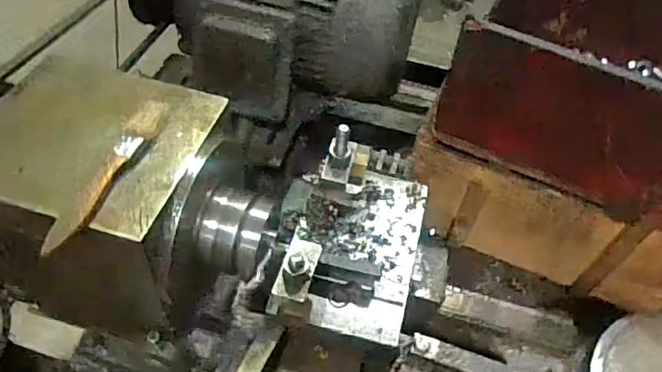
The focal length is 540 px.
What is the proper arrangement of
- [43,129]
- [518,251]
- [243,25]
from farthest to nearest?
1. [518,251]
2. [243,25]
3. [43,129]

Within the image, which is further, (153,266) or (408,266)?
(408,266)

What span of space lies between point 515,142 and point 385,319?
0.257m

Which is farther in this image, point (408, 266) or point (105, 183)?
point (408, 266)

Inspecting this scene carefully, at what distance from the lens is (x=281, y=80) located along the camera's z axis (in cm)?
65.2

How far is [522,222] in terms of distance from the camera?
65.4 cm

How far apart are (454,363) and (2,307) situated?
1.594ft

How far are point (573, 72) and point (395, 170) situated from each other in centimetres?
19.8

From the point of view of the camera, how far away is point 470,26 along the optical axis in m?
0.515

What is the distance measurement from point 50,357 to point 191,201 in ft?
1.054

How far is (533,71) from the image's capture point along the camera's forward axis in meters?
0.519

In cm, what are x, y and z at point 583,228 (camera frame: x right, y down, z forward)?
(29.2, 4.9, 61.9)

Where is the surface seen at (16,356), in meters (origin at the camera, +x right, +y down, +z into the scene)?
(-0.356, 0.193, 0.607)

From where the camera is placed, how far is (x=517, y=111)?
1.814 ft

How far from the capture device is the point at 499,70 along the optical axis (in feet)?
1.738

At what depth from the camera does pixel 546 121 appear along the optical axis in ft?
1.801

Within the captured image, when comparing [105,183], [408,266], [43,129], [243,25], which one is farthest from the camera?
[243,25]

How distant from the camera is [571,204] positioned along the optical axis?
0.604m

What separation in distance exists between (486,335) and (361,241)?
0.576ft

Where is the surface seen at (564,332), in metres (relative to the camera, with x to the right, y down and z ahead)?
(0.235, 0.147, 0.538)

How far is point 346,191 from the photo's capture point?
0.506m

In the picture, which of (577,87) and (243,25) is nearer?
(577,87)

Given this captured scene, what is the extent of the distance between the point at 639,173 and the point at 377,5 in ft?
1.112
